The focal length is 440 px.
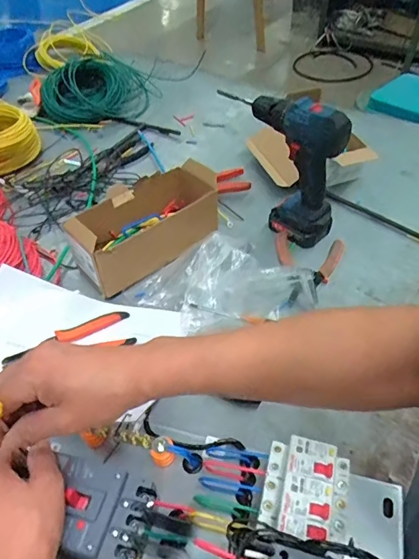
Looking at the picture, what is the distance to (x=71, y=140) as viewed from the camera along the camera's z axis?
0.951 meters

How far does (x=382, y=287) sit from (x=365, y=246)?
87 millimetres

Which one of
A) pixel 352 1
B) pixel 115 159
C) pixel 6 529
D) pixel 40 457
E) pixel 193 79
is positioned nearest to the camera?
pixel 6 529

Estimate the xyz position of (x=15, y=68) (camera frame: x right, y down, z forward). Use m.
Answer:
(-0.535, -0.582, 1.214)

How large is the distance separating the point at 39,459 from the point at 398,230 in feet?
2.059

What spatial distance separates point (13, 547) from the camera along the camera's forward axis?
0.329 m

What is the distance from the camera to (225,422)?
0.523m

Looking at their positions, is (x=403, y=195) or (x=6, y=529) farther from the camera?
(x=403, y=195)

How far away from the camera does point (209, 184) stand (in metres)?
0.699

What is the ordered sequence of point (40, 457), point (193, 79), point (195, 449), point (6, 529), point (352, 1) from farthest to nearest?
point (352, 1)
point (193, 79)
point (195, 449)
point (40, 457)
point (6, 529)

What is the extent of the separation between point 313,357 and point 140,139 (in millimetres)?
728

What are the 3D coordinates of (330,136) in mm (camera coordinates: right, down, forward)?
(164, -195, 598)

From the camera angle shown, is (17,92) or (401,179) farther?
(17,92)

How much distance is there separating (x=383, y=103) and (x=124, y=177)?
115.3 centimetres

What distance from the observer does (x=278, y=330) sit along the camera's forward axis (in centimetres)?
37.1

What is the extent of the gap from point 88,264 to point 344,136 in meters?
0.405

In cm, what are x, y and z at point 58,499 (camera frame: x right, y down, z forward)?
(-12.7, 18.4, 36.7)

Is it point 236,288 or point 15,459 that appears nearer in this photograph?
point 15,459

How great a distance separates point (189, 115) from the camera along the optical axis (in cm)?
105.8

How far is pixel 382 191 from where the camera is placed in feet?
2.711

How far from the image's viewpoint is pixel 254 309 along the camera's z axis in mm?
607

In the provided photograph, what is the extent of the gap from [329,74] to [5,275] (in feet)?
8.306

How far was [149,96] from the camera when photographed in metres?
1.063
